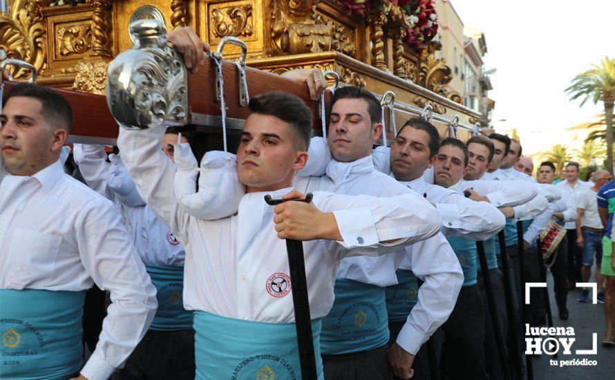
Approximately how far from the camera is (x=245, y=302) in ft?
6.59

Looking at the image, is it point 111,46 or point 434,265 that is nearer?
point 434,265

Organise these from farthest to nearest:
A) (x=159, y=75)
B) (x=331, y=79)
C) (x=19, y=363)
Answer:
(x=331, y=79)
(x=19, y=363)
(x=159, y=75)

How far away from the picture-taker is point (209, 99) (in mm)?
2068

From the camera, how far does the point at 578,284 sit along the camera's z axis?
7020 millimetres

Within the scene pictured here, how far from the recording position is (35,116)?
2.13m

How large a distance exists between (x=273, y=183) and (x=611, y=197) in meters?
6.15

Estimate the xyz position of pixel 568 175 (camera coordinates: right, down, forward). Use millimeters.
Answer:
(4555, -247, 10664)

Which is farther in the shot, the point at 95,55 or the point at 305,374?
the point at 95,55

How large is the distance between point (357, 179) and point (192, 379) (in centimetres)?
136

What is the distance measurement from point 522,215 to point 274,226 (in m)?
4.17

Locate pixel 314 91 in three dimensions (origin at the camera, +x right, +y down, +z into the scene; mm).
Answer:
(34, -457, 2836)

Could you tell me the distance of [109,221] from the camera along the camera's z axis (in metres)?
2.29

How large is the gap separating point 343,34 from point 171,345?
2668 millimetres

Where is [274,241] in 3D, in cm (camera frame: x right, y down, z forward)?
(-11, 18, 208)

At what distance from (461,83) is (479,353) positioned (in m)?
35.4

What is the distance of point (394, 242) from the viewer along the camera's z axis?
2008mm

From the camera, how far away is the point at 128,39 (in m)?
4.37

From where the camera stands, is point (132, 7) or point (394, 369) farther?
point (132, 7)

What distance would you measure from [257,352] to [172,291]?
1.36 metres

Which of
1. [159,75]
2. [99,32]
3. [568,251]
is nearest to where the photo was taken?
[159,75]

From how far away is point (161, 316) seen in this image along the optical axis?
3.20 metres

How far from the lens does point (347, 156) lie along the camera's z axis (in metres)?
2.96
